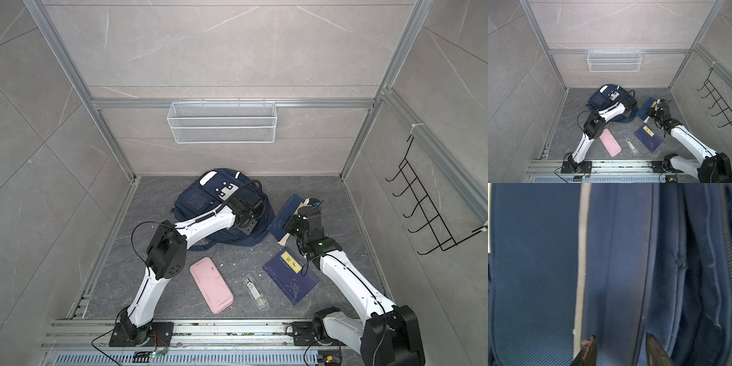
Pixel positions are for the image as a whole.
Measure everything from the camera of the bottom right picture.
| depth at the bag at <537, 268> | 11 cm. |
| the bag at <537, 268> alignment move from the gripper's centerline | Left by 8 cm / up by 4 cm. |
